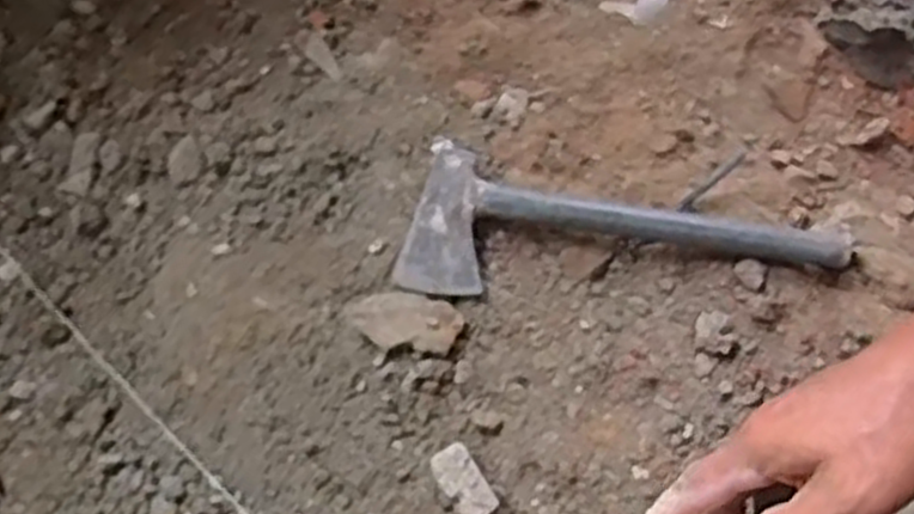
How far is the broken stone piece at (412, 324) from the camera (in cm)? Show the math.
Edges: (345, 318), (466, 321)
Actual span ≈ 7.6 cm
Span in the image = √((466 - 345)² + (321 - 318)²) = 121 px
Focal length ≈ 940 px
Depth = focal length · actual span / span in the image = 940 · 7.6 / 121 = 59.0 cm
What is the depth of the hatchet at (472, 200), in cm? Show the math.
Edges: (428, 170), (849, 267)
Actual span ≈ 27.9 cm
Span in the image = √((849 - 428)² + (267 - 170)²) = 432 px
Depth = focal length · actual span / span in the image = 940 · 27.9 / 432 = 60.7 cm
